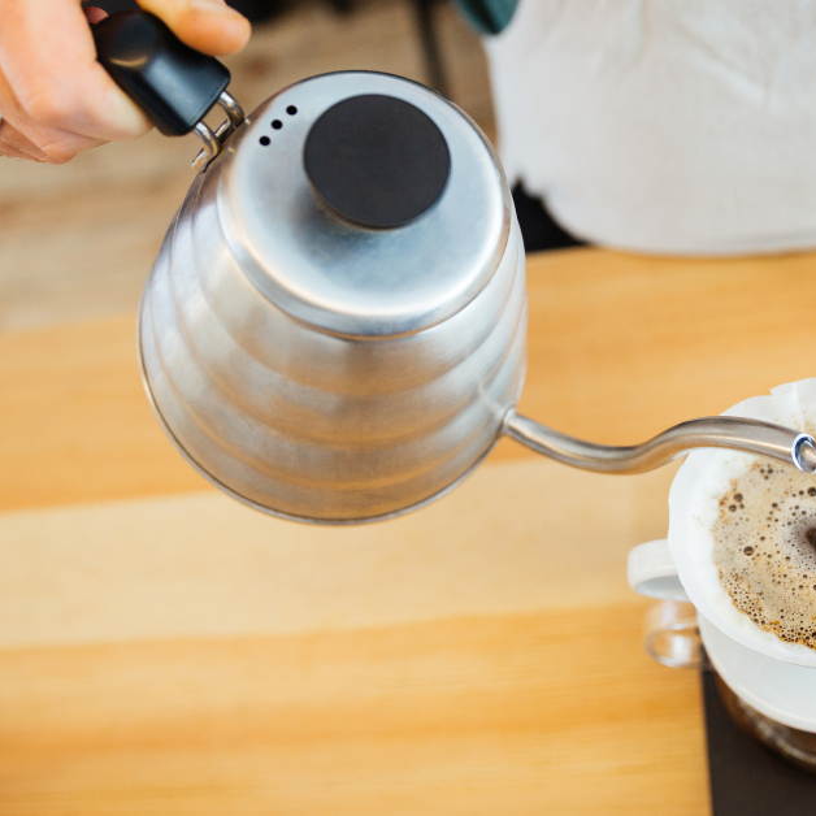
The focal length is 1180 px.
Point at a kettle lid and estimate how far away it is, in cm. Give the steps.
Position in the image: (363, 203)
Edges: (216, 163), (506, 247)
Size in pixels = sqrt((506 - 216)^2 + (247 - 163)^2) = 302 px
Real size ≈ 9.0 cm
Distance from the camera = focal length * real size / size in pixels = 1180 * 9.0 / 302 = 35.2 cm
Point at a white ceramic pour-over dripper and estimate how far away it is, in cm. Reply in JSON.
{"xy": [804, 667], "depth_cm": 43.6}
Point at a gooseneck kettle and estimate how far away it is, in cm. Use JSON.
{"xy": [348, 298], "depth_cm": 34.9}
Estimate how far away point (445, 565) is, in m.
0.594
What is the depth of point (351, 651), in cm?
58.1
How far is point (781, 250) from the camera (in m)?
0.644
